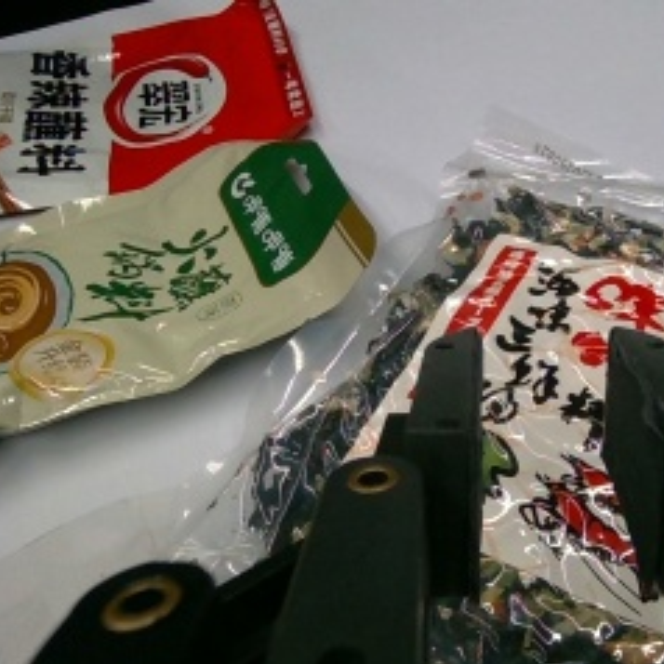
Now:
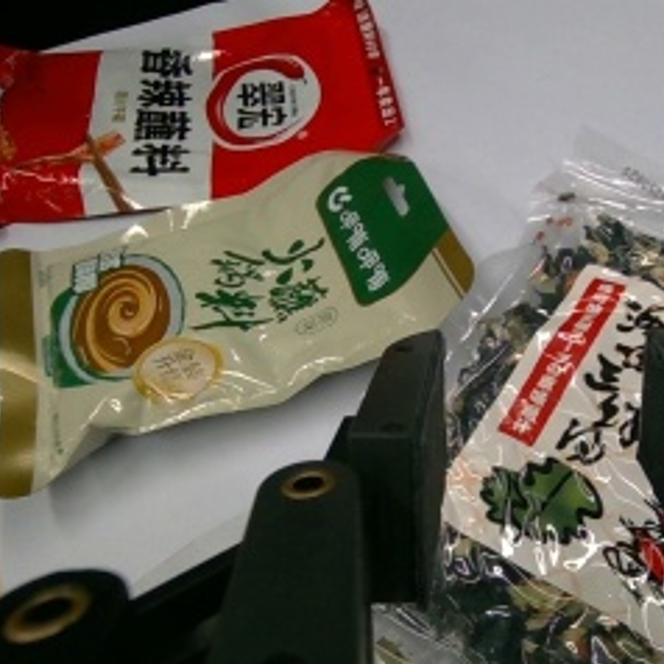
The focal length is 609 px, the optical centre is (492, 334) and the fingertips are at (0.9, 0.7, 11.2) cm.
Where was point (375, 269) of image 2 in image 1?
[280, 250]
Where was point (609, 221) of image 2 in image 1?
[520, 193]
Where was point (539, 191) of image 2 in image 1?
[449, 169]
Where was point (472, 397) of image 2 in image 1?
[381, 367]
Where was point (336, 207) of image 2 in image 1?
[239, 194]
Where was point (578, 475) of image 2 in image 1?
[492, 435]
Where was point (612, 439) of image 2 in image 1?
[525, 397]
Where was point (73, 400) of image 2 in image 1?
out of view
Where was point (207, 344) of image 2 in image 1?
[98, 335]
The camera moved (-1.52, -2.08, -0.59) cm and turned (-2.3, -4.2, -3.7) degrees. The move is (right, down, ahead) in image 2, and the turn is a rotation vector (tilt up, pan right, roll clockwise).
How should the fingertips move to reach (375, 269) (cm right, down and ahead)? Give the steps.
In image 1: (280, 250)
Lens distortion: small
Corrected for the turn = (280, 250) rotated by (2.3, 4.2, 3.7) degrees = (334, 215)
Shift in y = 215 - 269 = -54 px
Pixels from centre = 215 - 334 = -119 px
Depth = (focal length * move down - pixels from centre * move ahead) / shift = (609 * (-2.08) - (-119) * (-0.59)) / (-54) = (-1266.72 - 70.21) / (-54) = -1336.93 / (-54) = 24.8 cm
Right of the camera = (x - centre x) * depth / focal length = (375 - 492) * 24.8 / 609 = -4.8 cm
Down from the camera = (y - centre y) * depth / focal length = (269 - 334) * 24.8 / 609 = -2.6 cm
Offset = (right, down, depth) - fingertips = (-4.8, -2.6, 24.8) - (0.9, 0.7, 11.2) = (-5.7, -3.3, 13.6) cm
Between the fingers? no
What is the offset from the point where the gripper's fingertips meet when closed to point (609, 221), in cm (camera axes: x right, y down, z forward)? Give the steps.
In image 1: (520, 193)
Lens distortion: small
Corrected for the turn = (520, 193) rotated by (2.3, 4.2, 3.7) degrees = (575, 170)
Shift in y = 170 - 221 = -51 px
Pixels from centre = 170 - 334 = -164 px
Depth = (focal length * move down - pixels from centre * move ahead) / shift = (609 * (-2.08) - (-164) * (-0.59)) / (-51) = (-1266.72 - 96.76) / (-51) = -1363.48 / (-51) = 26.7 cm
Right of the camera = (x - centre x) * depth / focal length = (609 - 492) * 26.7 / 609 = 5.1 cm
Down from the camera = (y - centre y) * depth / focal length = (221 - 334) * 26.7 / 609 = -5.0 cm
Offset = (right, down, depth) - fingertips = (5.1, -5.0, 26.7) - (0.9, 0.7, 11.2) = (4.2, -5.7, 15.5) cm
Between the fingers? no
